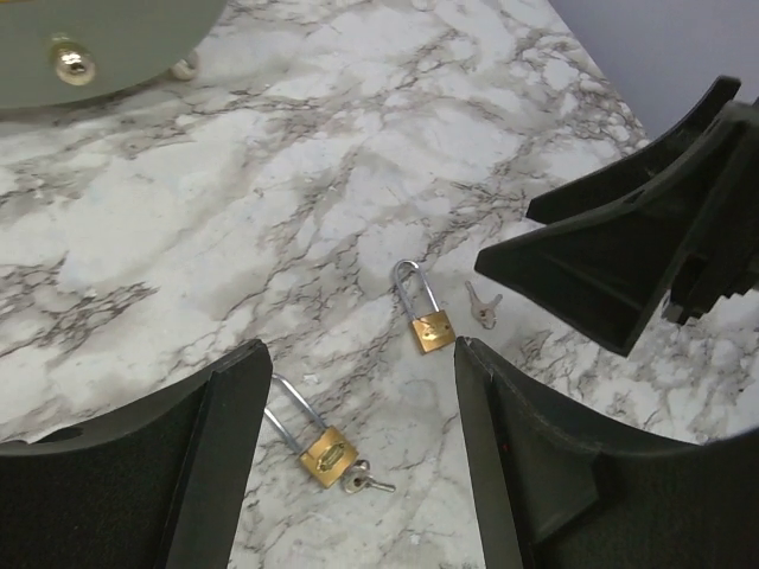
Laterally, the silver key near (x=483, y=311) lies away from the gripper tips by 9cm to the right.
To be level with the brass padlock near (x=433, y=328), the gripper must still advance 12cm.
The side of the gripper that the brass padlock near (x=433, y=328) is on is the right.
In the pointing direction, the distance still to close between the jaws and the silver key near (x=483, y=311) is 15cm.
